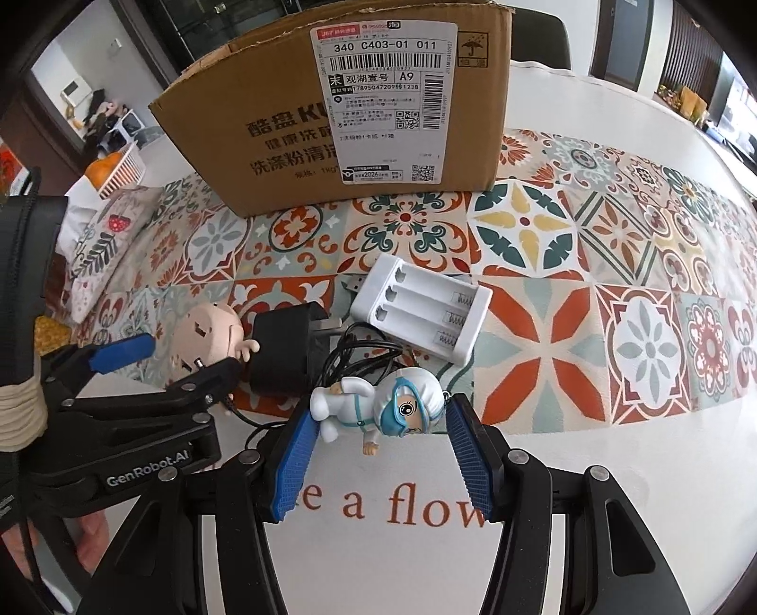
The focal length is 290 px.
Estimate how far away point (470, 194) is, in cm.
20.9
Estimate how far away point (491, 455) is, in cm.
7.4
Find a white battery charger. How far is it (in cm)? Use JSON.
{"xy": [437, 312], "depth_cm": 17.1}
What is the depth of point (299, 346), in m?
0.154
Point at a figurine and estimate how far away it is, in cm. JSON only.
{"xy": [406, 404], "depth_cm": 10.1}
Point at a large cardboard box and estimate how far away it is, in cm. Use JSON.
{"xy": [411, 82], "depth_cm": 12.0}
